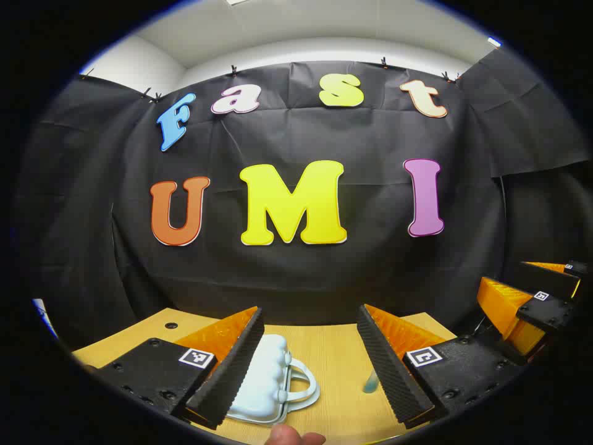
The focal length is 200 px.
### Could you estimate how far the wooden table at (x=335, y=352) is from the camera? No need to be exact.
43 centimeters

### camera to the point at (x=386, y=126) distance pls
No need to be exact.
60 centimeters

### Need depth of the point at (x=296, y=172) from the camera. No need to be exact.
62 centimeters

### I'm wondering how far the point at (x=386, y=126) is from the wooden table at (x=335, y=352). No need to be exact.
88 centimeters

